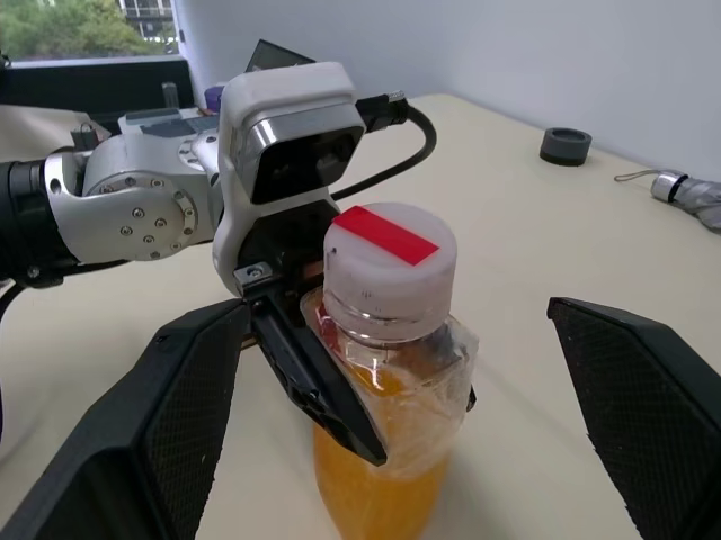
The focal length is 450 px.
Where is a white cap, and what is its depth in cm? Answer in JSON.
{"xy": [379, 297], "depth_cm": 12.4}
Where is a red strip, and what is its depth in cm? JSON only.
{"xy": [394, 239], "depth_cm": 13.4}
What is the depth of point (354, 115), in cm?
15.6
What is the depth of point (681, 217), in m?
0.52
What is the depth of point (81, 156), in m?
0.23
